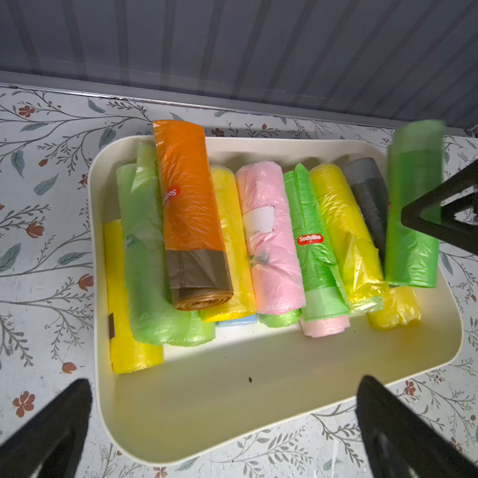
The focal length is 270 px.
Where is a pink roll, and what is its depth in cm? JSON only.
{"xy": [276, 273], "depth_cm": 22.8}
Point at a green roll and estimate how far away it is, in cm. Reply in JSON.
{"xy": [415, 155], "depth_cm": 25.0}
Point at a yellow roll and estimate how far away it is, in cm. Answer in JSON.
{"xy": [133, 356], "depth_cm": 22.1}
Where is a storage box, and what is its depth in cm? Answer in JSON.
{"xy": [226, 388], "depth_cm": 27.1}
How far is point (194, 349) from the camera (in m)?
0.276
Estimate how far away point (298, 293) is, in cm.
22.9
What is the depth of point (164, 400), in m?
0.247
